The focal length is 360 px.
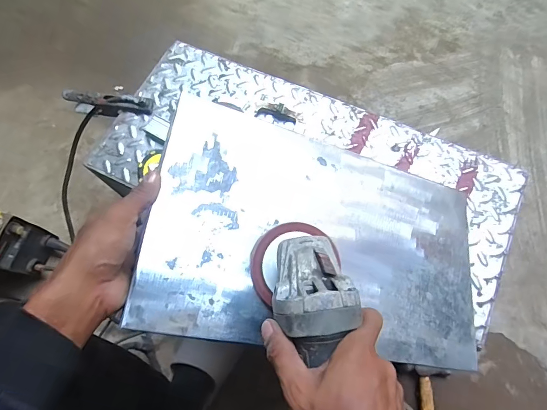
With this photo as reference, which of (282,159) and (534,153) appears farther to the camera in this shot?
(534,153)

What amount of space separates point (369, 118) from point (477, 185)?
0.676 feet

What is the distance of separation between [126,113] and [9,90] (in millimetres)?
698

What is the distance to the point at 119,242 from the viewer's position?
1.070 feet

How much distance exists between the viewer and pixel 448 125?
3.114 ft

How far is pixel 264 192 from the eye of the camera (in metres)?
0.416

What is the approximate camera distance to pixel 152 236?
35.5 cm

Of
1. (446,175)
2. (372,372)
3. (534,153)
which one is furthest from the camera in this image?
(534,153)

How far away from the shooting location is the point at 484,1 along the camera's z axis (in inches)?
42.78

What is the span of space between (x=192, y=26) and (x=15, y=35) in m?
0.544

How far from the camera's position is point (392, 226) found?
0.485m

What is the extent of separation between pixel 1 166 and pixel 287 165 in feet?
2.925

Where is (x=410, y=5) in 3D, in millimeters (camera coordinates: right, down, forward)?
(423, -619, 1104)

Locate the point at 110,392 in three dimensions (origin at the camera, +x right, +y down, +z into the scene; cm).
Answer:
(-18.7, 21.6, 42.8)

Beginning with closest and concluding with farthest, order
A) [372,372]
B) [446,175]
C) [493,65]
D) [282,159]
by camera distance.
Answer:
[372,372] → [282,159] → [446,175] → [493,65]

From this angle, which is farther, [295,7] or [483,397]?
[295,7]

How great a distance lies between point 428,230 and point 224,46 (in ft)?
2.783

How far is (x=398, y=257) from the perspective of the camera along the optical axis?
1.557ft

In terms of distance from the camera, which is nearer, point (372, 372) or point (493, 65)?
point (372, 372)

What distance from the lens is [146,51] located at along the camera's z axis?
115.2cm

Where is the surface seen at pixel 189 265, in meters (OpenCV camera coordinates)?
(-0.082, 0.060, 0.362)

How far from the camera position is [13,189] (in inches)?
37.04

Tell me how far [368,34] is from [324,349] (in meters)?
1.035
